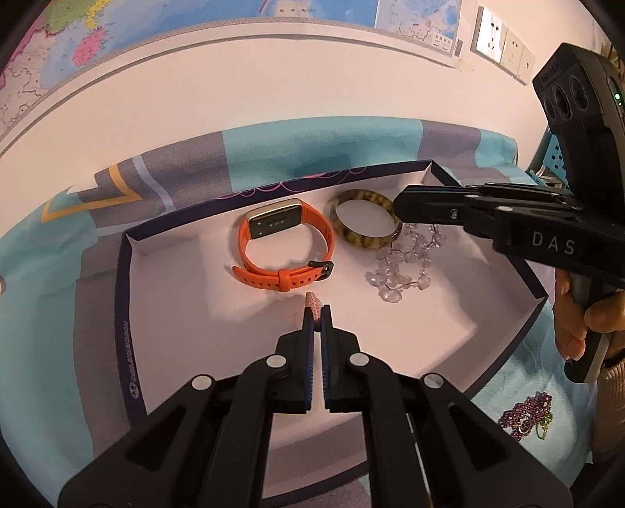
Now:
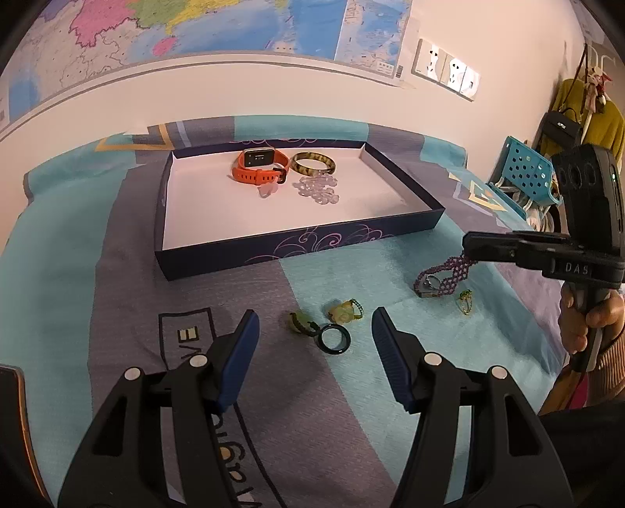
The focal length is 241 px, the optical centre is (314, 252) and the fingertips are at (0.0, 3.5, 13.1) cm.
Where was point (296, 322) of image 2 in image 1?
out of view
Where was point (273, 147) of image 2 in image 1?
[296, 193]
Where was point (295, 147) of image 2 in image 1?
[331, 184]
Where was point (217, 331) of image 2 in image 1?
out of view
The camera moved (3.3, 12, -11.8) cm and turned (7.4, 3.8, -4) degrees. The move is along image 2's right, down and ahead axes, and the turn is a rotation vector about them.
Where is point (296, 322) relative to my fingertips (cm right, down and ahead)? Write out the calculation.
Match in image 1: out of view, so can't triangulate
Depth ≈ 15.3 cm
Right of the camera ≈ -1.2 cm
Down from the camera ≈ 4.6 cm
From the fingertips = (right, down, depth) - fingertips = (-1.2, 4.6, 15.3) - (0.0, 3.5, 13.1) = (-1.2, 1.1, 2.2) cm
Between the fingers? no
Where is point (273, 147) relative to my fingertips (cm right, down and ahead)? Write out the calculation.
Match in image 1: (296, 193)
Lens distortion: too large to triangulate
Depth ≈ 30.8 cm
Right of the camera ≈ -5.7 cm
Down from the camera ≈ -14.5 cm
From the fingertips = (right, down, depth) - fingertips = (-5.7, -14.5, 30.8) - (0.0, 3.5, 13.1) = (-5.7, -18.0, 17.7) cm
Between the fingers? no
